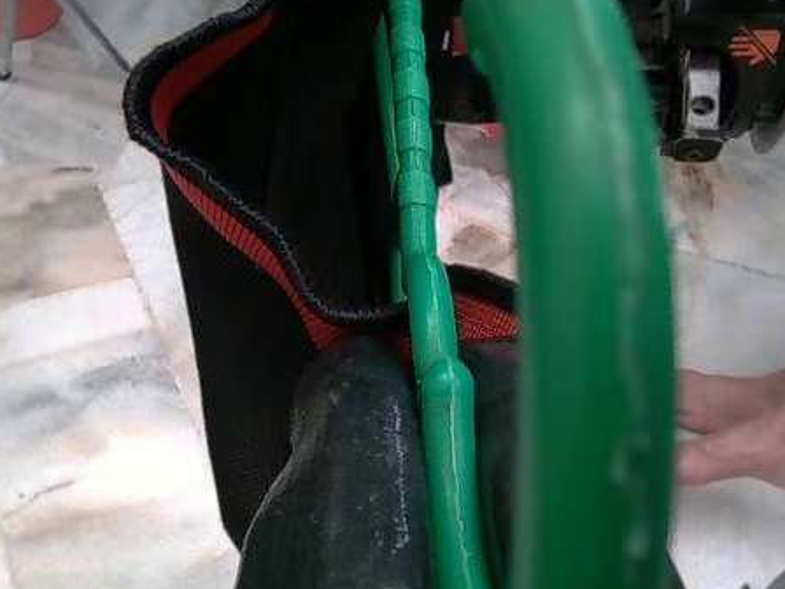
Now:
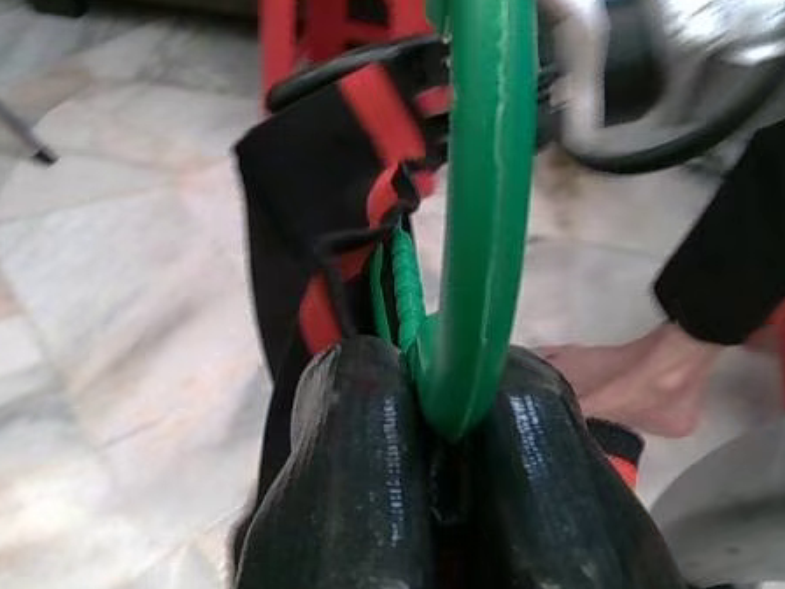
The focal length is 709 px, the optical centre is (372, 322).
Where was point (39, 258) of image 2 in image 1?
[154, 222]
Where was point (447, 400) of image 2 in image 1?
on the gripper
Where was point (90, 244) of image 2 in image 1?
hidden
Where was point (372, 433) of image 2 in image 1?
on the gripper
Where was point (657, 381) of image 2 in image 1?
out of view
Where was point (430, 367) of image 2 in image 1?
on the gripper
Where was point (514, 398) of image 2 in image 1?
on the gripper
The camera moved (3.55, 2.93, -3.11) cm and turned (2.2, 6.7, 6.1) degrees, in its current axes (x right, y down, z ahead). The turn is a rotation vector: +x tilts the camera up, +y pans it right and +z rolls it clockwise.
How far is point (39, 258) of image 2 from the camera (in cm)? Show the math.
Match in image 1: (154, 222)
Lens distortion: small
With the camera's turn undone = (154, 222) rotated by (-2.2, -6.7, -6.1) degrees = (52, 275)
Parallax in y = 275 - 258 = 17 px
Pixels from centre = 275 - 322 = -47 px
Depth = (focal length · move down - pixels from centre · move ahead) / parallax = (709 · 2.93 - (-47) · (-3.11)) / 17 = (2077.37 - 146.17) / 17 = 1931.2 / 17 = 113.6 cm
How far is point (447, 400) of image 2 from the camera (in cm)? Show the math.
Match in image 1: it moves with the camera, so can't triangulate
Depth ≈ 6.7 cm
